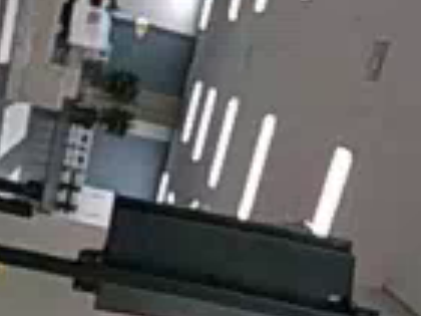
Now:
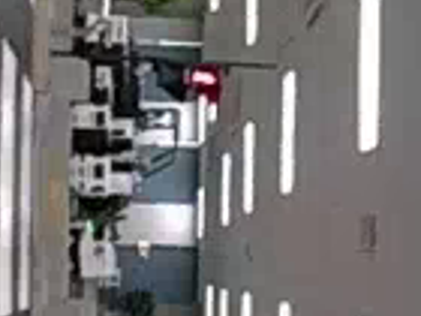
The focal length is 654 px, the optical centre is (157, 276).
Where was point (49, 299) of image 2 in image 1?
[31, 59]
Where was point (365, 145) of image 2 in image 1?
out of view
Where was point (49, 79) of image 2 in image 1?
out of view
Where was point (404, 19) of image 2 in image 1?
out of view
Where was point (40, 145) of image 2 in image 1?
out of view
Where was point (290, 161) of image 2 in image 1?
out of view
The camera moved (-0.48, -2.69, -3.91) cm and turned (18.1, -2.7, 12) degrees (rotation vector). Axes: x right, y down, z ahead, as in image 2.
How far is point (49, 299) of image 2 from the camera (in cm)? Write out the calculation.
In image 1: (31, 59)
Lens distortion: small
With the camera's turn undone = (31, 59) rotated by (-18.1, 2.7, -12) degrees = (49, 298)
Disparity in y = 298 - 299 = -1 px, too small to triangulate
Estimated depth ≈ 658.8 cm
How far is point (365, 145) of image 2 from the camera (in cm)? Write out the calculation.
In image 1: out of view, so can't triangulate
Estimated depth ≈ 431.4 cm
